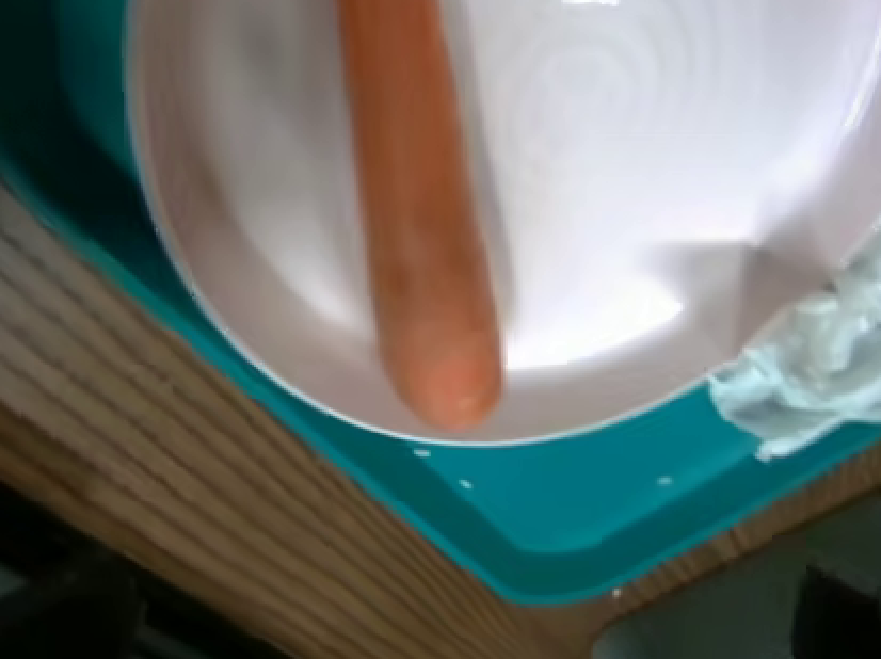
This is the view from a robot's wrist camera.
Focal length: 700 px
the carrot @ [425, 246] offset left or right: left: 0.8 cm
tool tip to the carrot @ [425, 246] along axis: 6.6 cm
